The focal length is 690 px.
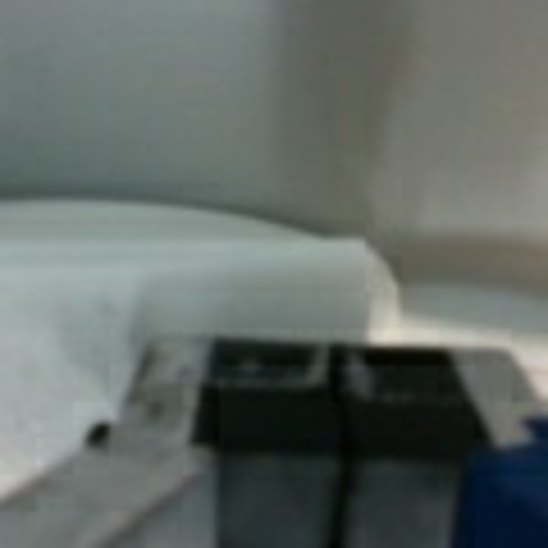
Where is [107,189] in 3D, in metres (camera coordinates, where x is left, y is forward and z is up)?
(0.020, 0.075, 0.011)

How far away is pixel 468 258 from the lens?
0.079 m

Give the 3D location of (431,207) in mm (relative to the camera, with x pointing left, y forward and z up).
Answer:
(-15, 77, 10)

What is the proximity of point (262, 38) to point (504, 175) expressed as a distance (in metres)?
0.029

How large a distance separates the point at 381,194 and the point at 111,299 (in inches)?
1.25

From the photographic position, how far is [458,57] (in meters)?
0.070

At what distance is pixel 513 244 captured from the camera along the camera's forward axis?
0.079 meters

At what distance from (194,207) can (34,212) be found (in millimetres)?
16

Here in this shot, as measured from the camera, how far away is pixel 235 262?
0.203 feet

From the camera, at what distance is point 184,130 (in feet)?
0.238

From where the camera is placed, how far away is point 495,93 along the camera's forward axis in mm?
71

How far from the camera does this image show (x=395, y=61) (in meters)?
0.070

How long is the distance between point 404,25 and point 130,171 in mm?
32

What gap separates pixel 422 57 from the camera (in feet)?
0.228

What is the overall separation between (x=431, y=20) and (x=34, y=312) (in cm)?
4.6

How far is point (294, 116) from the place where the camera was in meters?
0.072

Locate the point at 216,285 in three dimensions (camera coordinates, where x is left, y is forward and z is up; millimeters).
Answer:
(7, 61, 1)
